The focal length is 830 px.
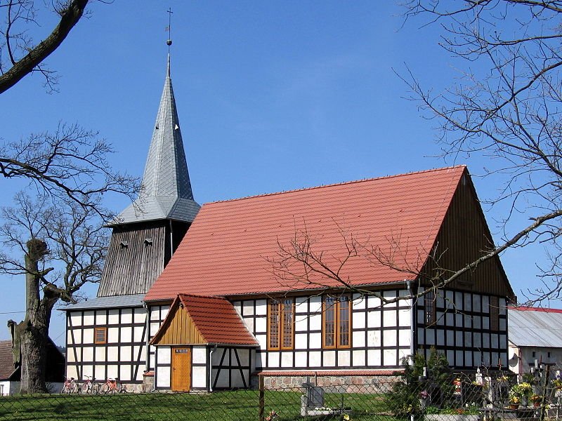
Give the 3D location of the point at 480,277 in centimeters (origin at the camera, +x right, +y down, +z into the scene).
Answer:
(717, 242, 2978)

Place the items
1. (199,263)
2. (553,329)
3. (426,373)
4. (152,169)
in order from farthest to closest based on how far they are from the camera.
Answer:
(553,329), (152,169), (199,263), (426,373)

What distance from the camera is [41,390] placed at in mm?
34469

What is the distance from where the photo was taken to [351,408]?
18.2 m

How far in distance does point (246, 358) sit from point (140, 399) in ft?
30.7

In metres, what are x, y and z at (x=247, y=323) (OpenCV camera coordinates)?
(-1.23, 4.15, 30.41)

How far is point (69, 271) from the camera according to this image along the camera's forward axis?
136 feet

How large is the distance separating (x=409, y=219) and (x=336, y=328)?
4584mm

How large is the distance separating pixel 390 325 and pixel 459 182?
5987 millimetres

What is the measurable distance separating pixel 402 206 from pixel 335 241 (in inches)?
107

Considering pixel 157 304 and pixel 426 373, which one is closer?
pixel 426 373

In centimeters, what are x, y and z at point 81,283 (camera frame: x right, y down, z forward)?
(-993, 366, 4122)

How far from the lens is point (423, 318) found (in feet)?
89.3

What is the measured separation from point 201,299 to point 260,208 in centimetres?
565

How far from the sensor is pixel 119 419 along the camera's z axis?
1723 cm

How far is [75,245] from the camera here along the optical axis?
42.1 metres

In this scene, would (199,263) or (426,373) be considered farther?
(199,263)

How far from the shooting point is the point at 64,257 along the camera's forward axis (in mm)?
41812

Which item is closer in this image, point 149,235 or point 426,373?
point 426,373

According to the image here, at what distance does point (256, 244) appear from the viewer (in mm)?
32219

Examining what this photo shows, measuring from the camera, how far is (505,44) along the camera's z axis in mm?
8523

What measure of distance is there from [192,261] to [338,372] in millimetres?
8931

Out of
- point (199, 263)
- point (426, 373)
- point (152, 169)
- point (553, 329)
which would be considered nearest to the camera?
point (426, 373)
